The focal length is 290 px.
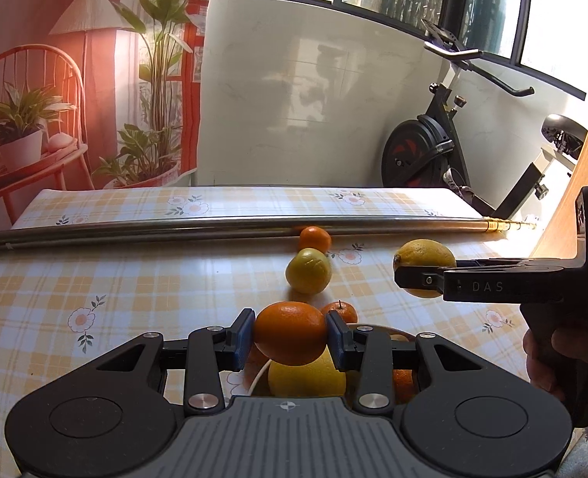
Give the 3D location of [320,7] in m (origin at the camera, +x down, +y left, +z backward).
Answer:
(-1.076, -0.130, -1.028)

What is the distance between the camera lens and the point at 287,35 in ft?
3.573

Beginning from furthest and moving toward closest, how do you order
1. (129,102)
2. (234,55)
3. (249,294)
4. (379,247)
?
(234,55), (129,102), (379,247), (249,294)

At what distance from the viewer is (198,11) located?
762 millimetres

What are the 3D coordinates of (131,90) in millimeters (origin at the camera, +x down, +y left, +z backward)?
(-476, 511, -726)

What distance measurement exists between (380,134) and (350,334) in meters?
1.616

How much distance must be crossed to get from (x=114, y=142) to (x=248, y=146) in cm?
72.8

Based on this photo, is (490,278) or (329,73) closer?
(490,278)

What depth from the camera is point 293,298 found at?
296 millimetres

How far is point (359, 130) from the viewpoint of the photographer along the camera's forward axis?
1.487 meters

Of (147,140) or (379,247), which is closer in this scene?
(379,247)

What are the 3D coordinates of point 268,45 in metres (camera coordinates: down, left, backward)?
(-0.879, 0.109, -1.102)

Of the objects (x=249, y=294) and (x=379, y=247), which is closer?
(x=249, y=294)

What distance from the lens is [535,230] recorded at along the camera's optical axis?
541 millimetres

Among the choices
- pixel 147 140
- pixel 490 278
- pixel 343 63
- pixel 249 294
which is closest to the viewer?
pixel 490 278

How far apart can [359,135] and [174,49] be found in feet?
3.474

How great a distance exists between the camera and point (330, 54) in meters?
1.196

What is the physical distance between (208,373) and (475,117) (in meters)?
1.557

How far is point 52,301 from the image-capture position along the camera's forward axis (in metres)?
0.222

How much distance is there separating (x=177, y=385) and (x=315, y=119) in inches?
55.94

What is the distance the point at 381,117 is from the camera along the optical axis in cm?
146.0

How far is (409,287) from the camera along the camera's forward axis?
0.719 feet

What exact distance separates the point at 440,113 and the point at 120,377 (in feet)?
4.457
